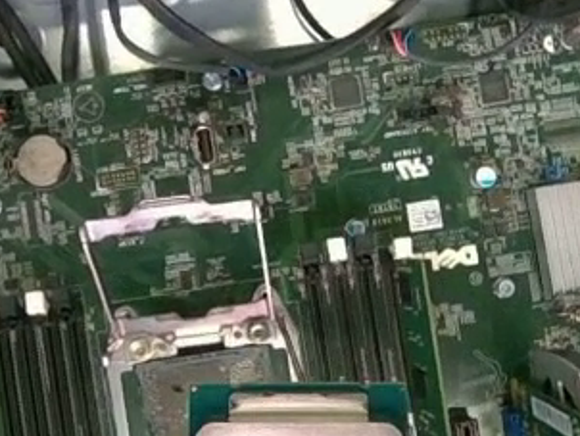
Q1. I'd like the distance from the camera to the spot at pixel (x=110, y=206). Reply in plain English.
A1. 29.9 cm.

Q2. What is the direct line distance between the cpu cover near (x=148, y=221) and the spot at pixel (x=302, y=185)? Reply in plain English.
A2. It comes to 6.2 cm.

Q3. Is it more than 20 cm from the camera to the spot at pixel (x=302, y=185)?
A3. yes

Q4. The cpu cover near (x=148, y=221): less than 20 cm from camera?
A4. no

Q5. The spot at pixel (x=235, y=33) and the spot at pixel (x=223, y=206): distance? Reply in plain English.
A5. ~7.4 cm

